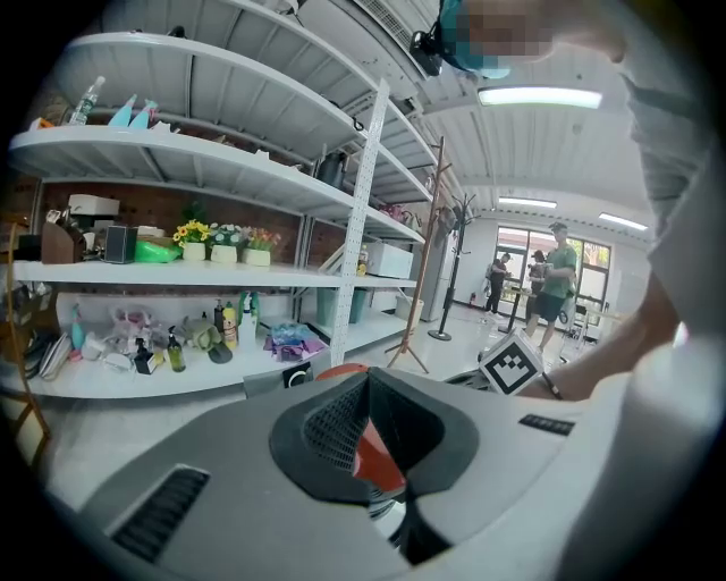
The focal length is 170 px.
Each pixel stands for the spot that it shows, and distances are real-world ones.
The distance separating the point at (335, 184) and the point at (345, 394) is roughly 92 cm.
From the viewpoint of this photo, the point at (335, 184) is 77 cm away.
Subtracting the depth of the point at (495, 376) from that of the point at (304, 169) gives 98 cm.
